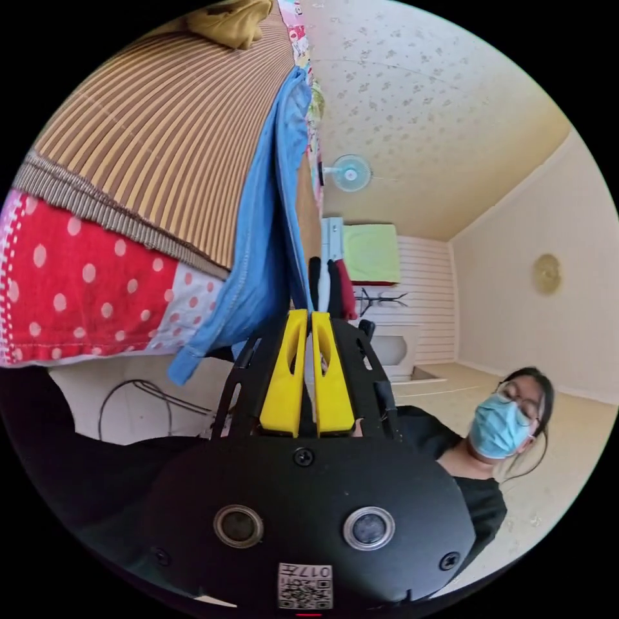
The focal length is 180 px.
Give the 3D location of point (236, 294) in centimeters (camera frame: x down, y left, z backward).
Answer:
(-2.7, 9.1, -20.9)

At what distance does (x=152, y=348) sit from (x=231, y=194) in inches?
7.16

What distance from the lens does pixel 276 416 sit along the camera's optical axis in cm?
6.4

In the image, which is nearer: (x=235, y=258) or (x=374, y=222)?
(x=235, y=258)

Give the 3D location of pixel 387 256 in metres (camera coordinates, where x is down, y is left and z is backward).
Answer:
(-0.952, -1.199, -2.642)

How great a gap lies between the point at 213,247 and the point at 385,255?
2943mm

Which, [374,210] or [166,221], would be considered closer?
[166,221]

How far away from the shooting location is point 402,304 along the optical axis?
9.823 ft

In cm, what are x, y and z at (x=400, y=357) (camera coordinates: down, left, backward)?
(68.9, -151.0, -286.3)

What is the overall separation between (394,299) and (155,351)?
123.62 inches

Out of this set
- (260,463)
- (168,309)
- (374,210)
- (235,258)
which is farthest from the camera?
(374,210)

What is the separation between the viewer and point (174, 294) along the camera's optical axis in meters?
0.121

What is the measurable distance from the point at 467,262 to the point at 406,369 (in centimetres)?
224.8

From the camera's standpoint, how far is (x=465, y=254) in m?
2.474

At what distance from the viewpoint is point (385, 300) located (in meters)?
2.833

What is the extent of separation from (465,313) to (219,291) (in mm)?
3894

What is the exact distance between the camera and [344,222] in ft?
9.060

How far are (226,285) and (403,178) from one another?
2.515 metres

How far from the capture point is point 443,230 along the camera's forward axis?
8.490ft

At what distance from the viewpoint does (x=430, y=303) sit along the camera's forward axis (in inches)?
117.76

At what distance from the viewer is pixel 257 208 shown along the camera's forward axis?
23.6 centimetres

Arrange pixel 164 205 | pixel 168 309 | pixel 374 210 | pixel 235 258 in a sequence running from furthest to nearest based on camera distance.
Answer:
pixel 374 210
pixel 235 258
pixel 168 309
pixel 164 205

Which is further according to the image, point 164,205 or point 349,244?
point 349,244
